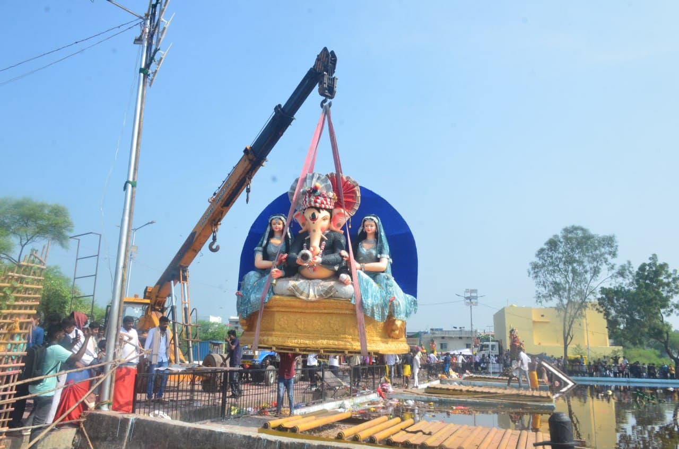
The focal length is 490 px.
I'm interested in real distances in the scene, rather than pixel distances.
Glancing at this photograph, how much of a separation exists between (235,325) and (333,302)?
73589 mm

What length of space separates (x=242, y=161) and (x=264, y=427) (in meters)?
10.0

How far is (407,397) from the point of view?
15148 mm

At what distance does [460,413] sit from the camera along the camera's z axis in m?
12.7

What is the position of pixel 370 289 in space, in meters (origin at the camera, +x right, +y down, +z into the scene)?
(0.45, 0.95, 7.14)

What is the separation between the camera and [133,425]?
6559 mm

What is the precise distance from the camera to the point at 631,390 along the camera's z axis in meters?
21.8

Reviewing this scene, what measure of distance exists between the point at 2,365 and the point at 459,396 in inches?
523

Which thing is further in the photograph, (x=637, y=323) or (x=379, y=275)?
(x=637, y=323)

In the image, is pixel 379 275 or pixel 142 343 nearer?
pixel 379 275

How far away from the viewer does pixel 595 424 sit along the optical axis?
11414mm

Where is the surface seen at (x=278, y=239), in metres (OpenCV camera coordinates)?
(-1.02, 0.25, 8.12)

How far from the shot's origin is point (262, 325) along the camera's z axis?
7281mm

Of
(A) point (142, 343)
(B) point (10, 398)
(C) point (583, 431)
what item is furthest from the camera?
(A) point (142, 343)

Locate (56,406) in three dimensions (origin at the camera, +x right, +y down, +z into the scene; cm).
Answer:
(-392, 253, 677)

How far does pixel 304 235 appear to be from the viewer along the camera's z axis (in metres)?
7.91

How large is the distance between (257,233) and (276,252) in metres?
1.14

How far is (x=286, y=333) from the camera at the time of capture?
708 centimetres

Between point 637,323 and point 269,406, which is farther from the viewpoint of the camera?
point 637,323

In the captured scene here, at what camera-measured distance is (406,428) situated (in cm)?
700

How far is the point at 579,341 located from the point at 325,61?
4196cm

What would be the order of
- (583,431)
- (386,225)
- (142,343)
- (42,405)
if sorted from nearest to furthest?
(42,405)
(386,225)
(583,431)
(142,343)

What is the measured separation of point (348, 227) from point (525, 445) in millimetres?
4199
